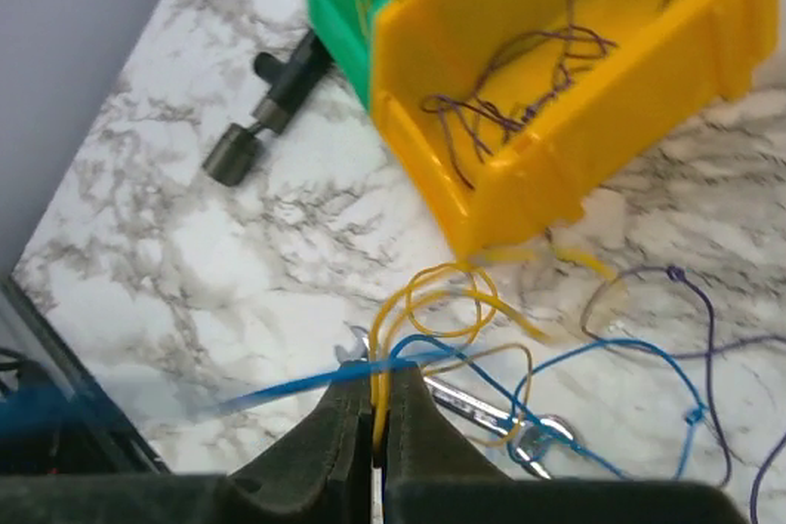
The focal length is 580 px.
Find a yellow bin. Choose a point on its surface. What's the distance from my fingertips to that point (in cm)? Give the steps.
Where the fingertips would meet: at (382, 376), depth ~ 14.9 cm
Yellow bin: at (690, 48), depth ~ 22.0 cm
Ahead = object depth - fingertip depth = 22.0 - 14.9 = 7.1 cm
Right of the fingertips ~ 11.5 cm
Down from the fingertips ~ -11.6 cm
Distance = sqrt(ahead**2 + right**2 + down**2) = sqrt(7.1**2 + 11.5**2 + (-11.6)**2) = 17.8 cm
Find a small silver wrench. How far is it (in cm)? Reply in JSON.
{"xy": [532, 443], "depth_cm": 26.6}
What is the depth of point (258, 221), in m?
0.416
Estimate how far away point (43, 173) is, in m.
0.644
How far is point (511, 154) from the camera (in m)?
0.227
